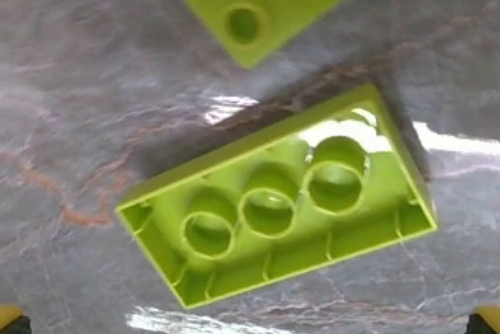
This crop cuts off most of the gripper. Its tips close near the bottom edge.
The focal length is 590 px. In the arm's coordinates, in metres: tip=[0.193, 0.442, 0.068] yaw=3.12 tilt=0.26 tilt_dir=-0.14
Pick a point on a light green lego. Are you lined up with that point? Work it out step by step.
Light green lego: pixel (322, 189)
Spot straight below the gripper: (289, 207)
Gap right in the picture ≈ 0.006 m
Gap up in the picture ≈ 0.003 m
Picture right, in the arm's axes = (cos(yaw), sin(yaw)) = (cos(3.12), sin(3.12)) = (-1.000, 0.022)
Picture up, in the arm's axes = (-sin(yaw), cos(yaw)) = (-0.022, -1.000)
Move = gap right × picture right + gap up × picture up = 0.006 × (-1.000, 0.022) + 0.003 × (-0.022, -1.000) = (-0.006, -0.003) m
Goal = tip + move = (0.193, 0.442) + (-0.006, -0.003) = (0.187, 0.439) m
Length of the move = √((-0.006)² + (-0.003)²) = 0.007 m
Lined up (within 0.02 m)? 0.007 < 0.02, so yes
